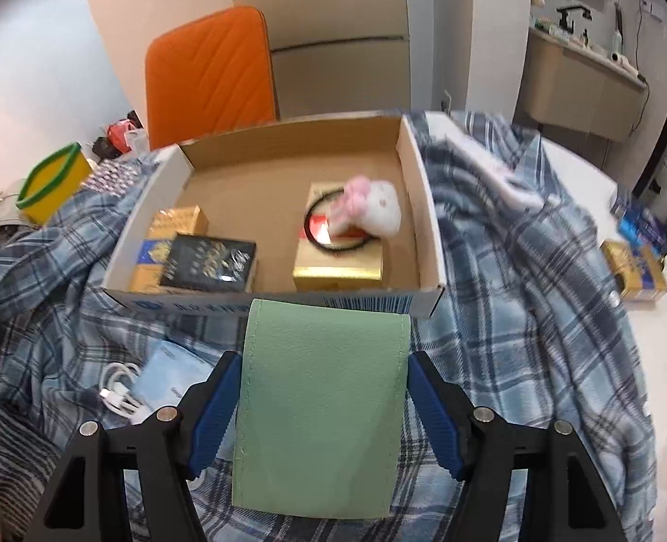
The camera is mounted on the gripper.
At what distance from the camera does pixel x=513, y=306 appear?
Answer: 16.5 cm
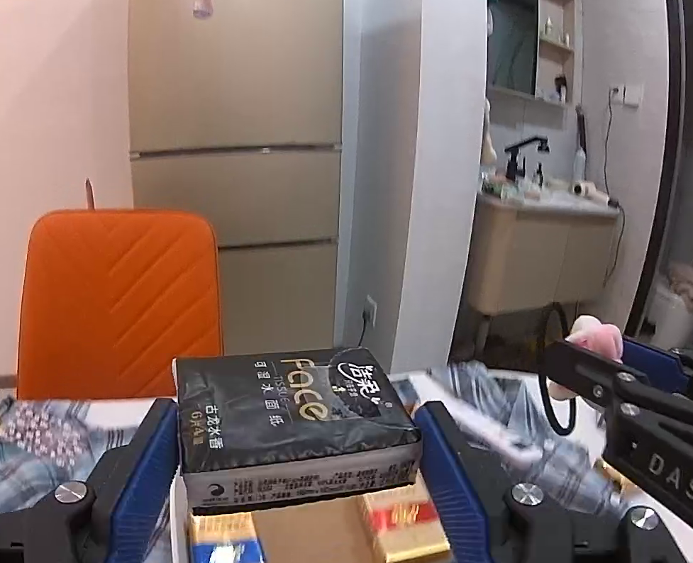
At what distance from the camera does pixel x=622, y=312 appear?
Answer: 177.9 cm
